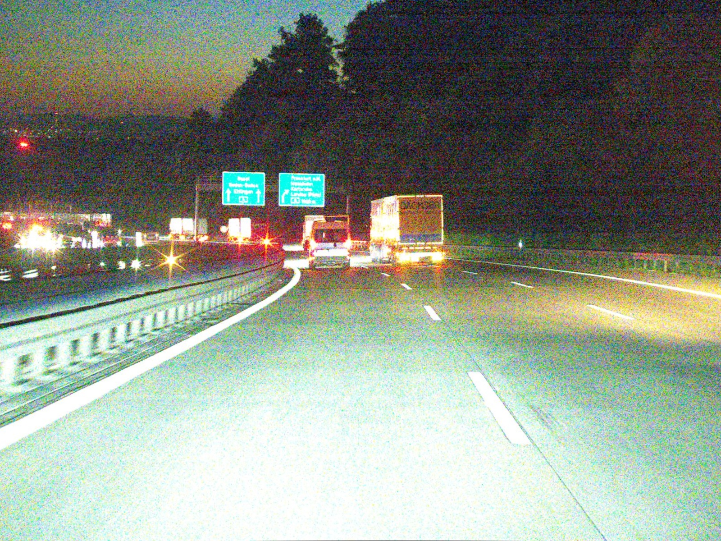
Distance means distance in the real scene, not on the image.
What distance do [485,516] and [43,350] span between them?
303 inches

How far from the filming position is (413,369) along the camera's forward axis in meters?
18.4

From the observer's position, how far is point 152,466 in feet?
34.5

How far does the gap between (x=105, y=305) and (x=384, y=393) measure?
178 inches

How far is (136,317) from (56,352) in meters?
4.21

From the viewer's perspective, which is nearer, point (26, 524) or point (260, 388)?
point (26, 524)

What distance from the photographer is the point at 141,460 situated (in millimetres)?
10731

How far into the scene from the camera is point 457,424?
13060 millimetres

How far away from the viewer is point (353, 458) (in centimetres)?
1099

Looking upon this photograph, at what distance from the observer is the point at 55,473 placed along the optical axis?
10.2 m

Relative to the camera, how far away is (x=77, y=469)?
10.3 meters

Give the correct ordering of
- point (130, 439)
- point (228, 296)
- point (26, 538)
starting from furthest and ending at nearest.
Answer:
1. point (228, 296)
2. point (130, 439)
3. point (26, 538)

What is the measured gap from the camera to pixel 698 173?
71662mm

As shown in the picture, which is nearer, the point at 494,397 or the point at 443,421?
the point at 443,421

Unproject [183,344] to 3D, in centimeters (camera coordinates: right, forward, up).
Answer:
(-262, 2288, -108)

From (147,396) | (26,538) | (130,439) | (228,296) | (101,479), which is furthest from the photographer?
(228,296)

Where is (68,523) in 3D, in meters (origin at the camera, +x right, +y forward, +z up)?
(-1.60, 8.46, -1.37)

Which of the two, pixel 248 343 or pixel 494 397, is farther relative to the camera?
pixel 248 343

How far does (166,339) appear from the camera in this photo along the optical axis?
23.8m

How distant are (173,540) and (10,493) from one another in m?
1.80

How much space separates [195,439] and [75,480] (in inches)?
82.4

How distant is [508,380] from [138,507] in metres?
8.77

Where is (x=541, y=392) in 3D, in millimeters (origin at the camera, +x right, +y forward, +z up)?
(1862, 15858, -1246)
